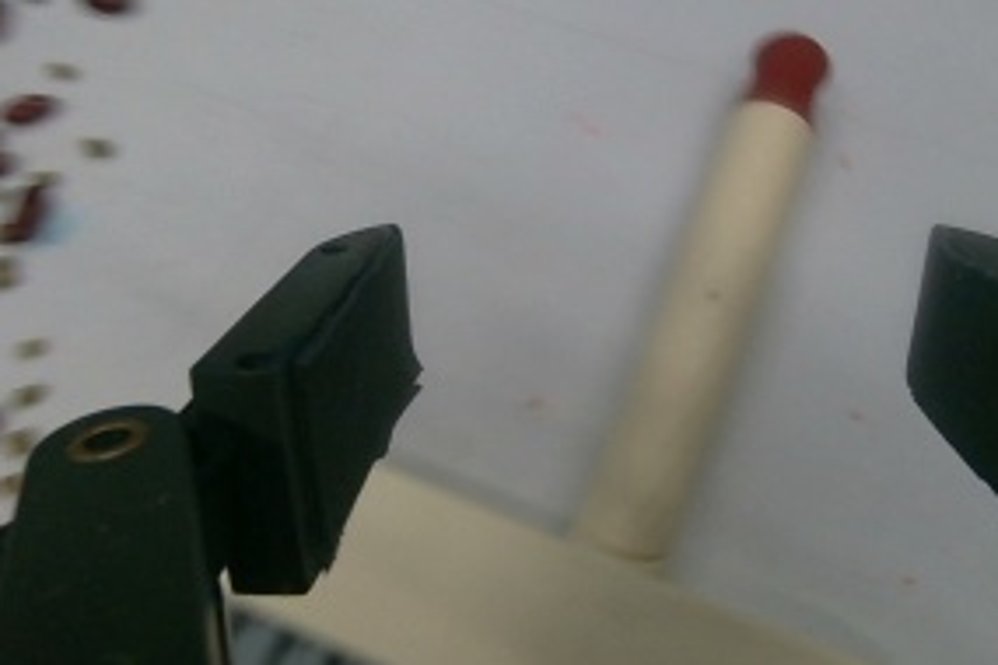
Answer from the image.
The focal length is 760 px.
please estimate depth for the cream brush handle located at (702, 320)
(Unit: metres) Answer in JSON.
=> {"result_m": 0.185}
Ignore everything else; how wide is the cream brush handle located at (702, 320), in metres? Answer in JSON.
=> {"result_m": 0.022}
